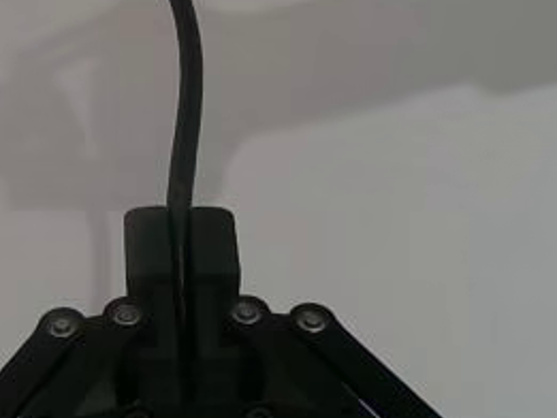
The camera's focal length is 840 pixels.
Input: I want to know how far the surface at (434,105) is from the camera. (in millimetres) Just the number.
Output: 306
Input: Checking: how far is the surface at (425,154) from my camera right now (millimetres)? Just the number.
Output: 295
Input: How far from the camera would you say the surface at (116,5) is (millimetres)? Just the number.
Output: 358
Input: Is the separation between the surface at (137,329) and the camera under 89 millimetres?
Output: nope
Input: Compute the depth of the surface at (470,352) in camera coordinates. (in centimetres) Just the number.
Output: 25.5
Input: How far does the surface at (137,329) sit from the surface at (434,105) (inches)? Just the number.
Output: 7.3
